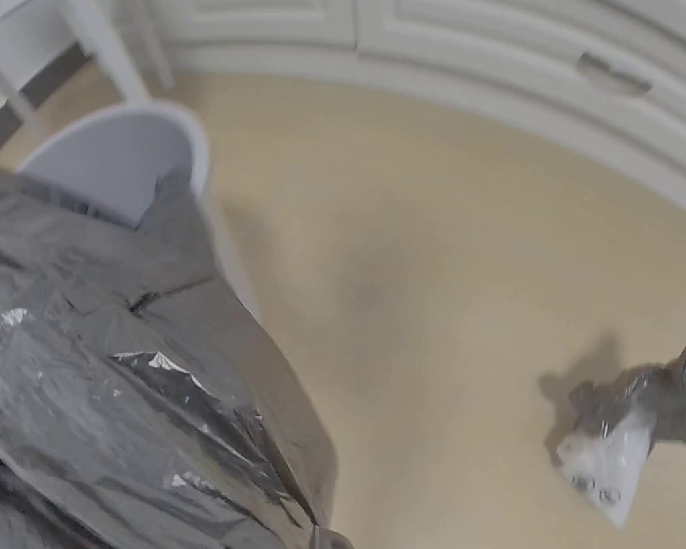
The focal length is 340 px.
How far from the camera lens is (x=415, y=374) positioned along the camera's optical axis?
360 mm

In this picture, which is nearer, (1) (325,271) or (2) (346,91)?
(1) (325,271)

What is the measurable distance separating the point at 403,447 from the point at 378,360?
9.8 cm

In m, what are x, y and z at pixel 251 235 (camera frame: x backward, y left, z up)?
(-0.470, 0.124, 0.056)

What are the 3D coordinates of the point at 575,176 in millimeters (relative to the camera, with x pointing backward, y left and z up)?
(-523, -381, 176)

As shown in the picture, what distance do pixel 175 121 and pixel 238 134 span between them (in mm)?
402

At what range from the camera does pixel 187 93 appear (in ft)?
2.307

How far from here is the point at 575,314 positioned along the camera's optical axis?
394 mm

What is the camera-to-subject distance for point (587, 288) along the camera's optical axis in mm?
413

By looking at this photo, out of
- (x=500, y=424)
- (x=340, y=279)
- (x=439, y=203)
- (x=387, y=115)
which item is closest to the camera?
(x=500, y=424)

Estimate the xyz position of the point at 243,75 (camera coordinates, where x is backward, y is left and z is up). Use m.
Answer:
(-0.717, 0.206, 0.451)

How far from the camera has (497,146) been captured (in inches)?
21.84

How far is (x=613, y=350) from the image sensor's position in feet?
1.206

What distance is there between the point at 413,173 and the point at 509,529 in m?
0.475

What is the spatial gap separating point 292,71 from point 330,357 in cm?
61.0

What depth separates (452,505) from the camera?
0.287m

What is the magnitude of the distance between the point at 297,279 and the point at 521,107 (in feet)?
1.572

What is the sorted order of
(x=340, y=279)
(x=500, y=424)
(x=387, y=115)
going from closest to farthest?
(x=500, y=424) → (x=340, y=279) → (x=387, y=115)

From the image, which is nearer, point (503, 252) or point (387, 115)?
point (503, 252)

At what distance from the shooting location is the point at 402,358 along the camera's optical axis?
0.370 metres

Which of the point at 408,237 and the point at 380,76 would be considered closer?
the point at 408,237

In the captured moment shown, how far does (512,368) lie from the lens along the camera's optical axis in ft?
1.184

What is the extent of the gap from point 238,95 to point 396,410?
2.179 ft
